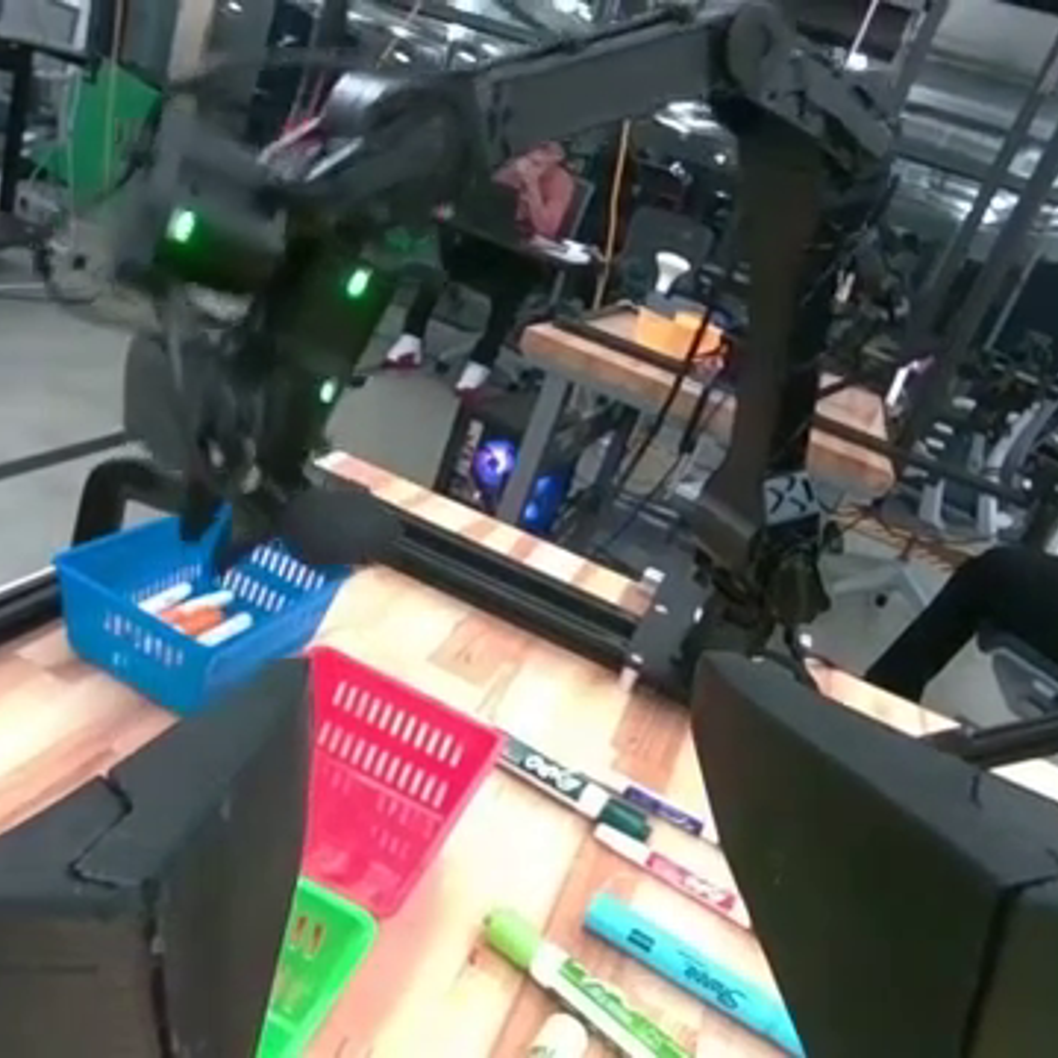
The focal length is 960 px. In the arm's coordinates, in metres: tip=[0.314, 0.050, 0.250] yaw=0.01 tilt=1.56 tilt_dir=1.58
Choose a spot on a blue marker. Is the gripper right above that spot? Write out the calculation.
Blue marker: at (639, 938)
Spot straight below the gripper: below the image
Error right in the image ≈ 0.160 m
Error up in the image ≈ 0.262 m
Image right, in the arm's axes = (cos(yaw), sin(yaw)) = (cos(0.01), sin(0.01)) = (1.000, 0.010)
Image up, in the arm's axes = (-sin(yaw), cos(yaw)) = (-0.010, 1.000)
Move = error right × image right + error up × image up = 0.160 × (1.000, 0.010) + 0.262 × (-0.010, 1.000) = (0.157, 0.264) m
Goal = tip + move = (0.314, 0.050) + (0.157, 0.264) = (0.471, 0.314) m
Distance to move = √(0.157² + 0.264²) = 0.307 m
Lined up (within 0.02 m)? 0.307 ≥ 0.02, so no
